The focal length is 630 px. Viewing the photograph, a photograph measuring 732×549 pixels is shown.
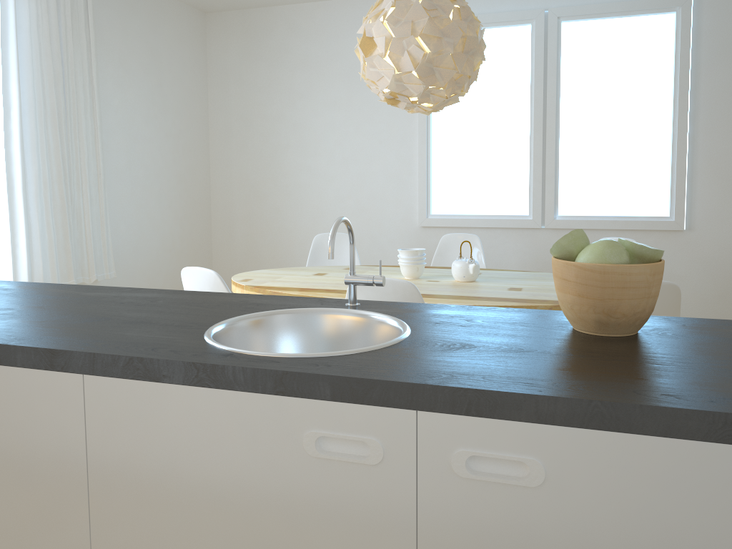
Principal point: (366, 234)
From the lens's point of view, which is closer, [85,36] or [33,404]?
[33,404]

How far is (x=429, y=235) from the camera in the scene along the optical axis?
4975 millimetres

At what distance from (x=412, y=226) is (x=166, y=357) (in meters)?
4.02

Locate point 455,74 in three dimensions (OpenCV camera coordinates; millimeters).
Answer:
(421, -750, 2970)

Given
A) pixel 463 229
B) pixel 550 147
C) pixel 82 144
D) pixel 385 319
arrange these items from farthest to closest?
pixel 463 229, pixel 550 147, pixel 82 144, pixel 385 319

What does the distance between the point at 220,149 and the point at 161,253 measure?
3.64 feet

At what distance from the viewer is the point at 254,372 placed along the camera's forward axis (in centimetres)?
100

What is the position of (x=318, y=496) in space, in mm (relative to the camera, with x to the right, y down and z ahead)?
(-74, 407, 983)

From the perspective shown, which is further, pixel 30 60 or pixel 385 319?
pixel 30 60

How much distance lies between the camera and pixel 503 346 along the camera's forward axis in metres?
1.12

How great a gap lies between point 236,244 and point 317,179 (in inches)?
37.5

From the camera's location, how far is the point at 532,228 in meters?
4.73

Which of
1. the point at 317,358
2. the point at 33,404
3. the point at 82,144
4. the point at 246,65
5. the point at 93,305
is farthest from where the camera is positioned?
the point at 246,65

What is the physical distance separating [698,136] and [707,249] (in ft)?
2.54

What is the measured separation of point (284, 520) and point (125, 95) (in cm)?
408

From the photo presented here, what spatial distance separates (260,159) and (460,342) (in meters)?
4.44

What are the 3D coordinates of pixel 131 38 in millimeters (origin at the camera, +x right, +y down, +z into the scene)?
(-1681, -1401, 4530)

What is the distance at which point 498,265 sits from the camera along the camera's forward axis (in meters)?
4.82

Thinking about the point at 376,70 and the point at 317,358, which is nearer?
the point at 317,358

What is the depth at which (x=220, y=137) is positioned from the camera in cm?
549

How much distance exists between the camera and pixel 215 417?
103 cm

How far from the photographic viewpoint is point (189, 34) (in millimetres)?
5216

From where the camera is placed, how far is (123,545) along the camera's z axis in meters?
1.11
